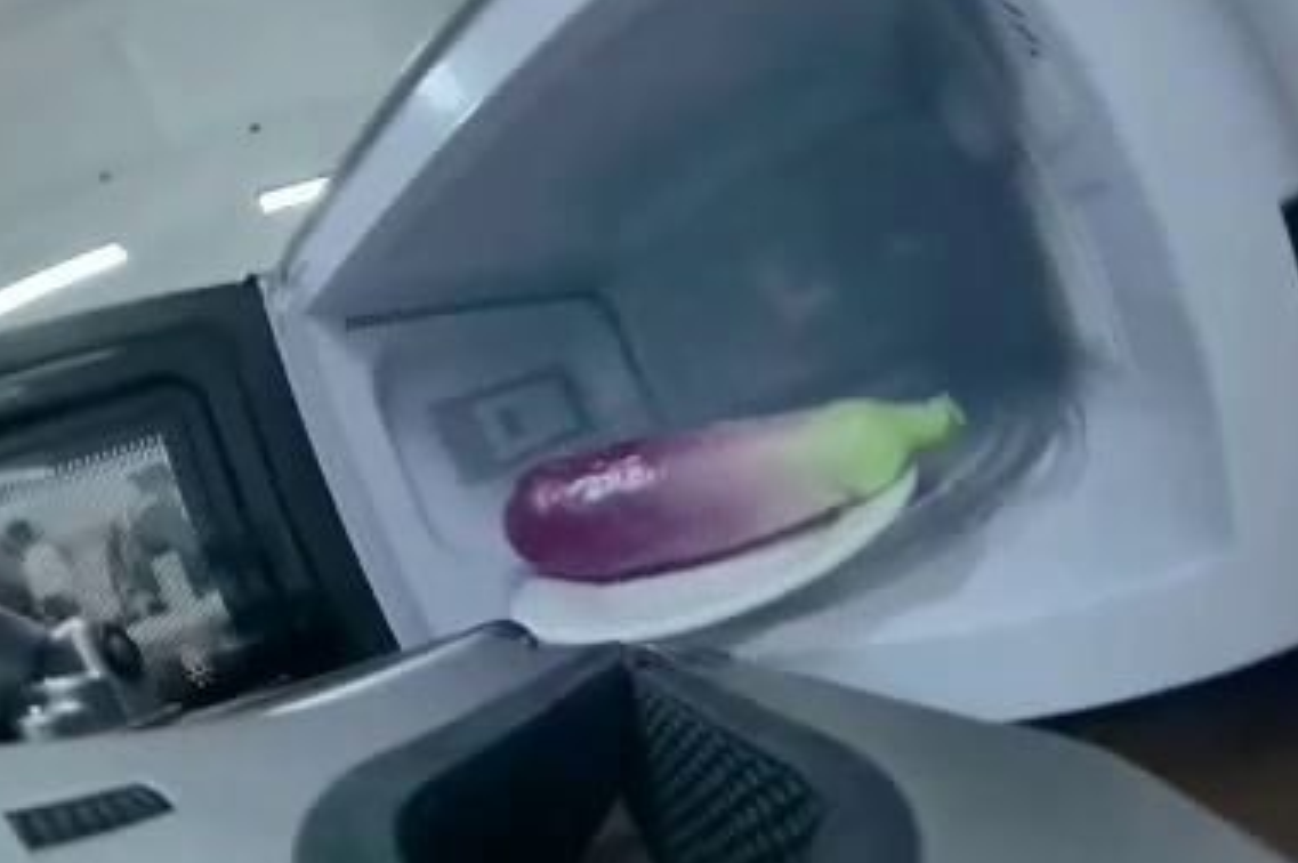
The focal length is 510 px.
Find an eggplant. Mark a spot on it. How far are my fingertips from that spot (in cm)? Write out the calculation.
Where the fingertips would meet: pixel (593, 629), depth ~ 10.7 cm
Eggplant: pixel (662, 505), depth ~ 15.3 cm
Forward = object depth - fingertip depth = 15.3 - 10.7 = 4.6 cm
Right of the fingertips ~ 1.8 cm
Down from the fingertips ~ -1.7 cm
Straight-line distance = sqrt(forward**2 + right**2 + down**2) = sqrt(4.6**2 + 1.8**2 + (-1.7)**2) = 5.2 cm
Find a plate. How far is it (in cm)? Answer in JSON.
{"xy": [655, 607], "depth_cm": 14.6}
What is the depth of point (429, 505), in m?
0.25
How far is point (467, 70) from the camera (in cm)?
13.8
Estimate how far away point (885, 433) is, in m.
0.14
